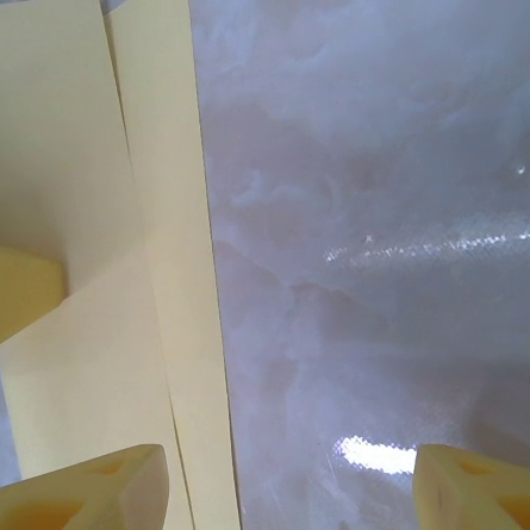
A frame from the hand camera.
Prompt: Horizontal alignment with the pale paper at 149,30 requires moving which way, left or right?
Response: Left.

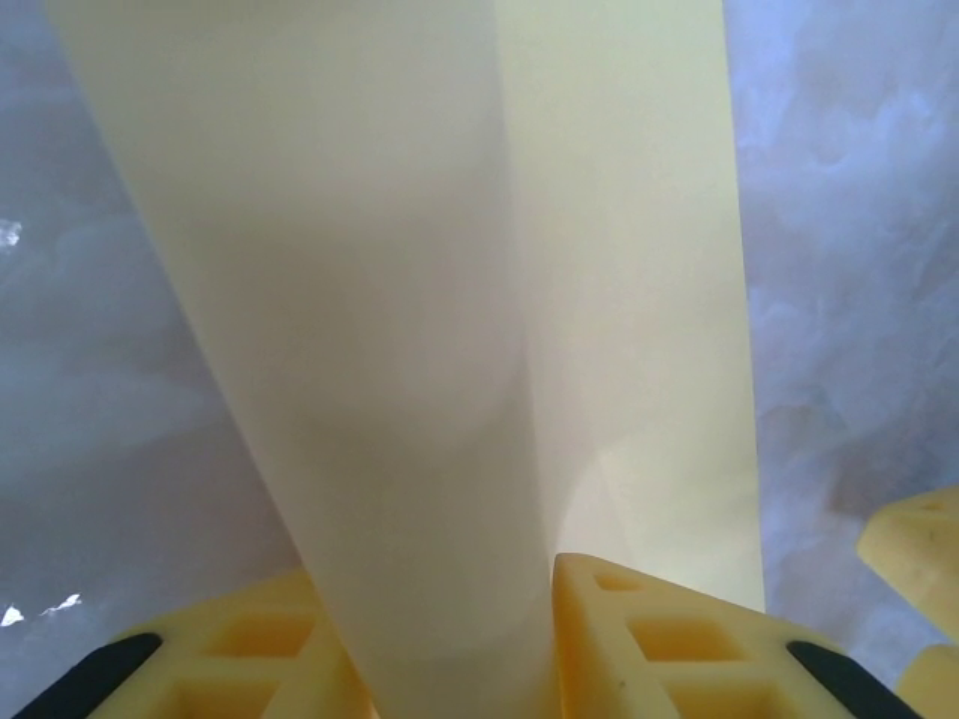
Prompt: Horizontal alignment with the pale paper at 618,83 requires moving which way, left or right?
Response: Right.

